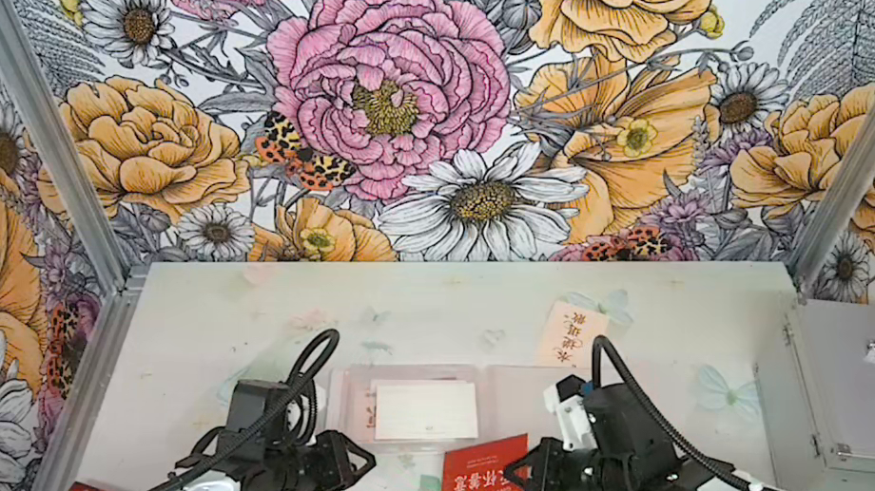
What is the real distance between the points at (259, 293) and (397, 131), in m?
0.36
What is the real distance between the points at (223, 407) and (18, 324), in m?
0.30
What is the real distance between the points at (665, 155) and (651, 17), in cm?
22.0
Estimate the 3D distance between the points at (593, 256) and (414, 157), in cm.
37.9
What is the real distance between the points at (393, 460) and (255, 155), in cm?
50.8
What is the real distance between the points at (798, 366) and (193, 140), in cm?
91.1
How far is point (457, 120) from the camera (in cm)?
105.8
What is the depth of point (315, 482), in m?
0.81
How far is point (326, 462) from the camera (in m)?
0.82
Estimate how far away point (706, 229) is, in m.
1.23
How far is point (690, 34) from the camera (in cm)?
96.4
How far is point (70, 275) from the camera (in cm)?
114.6
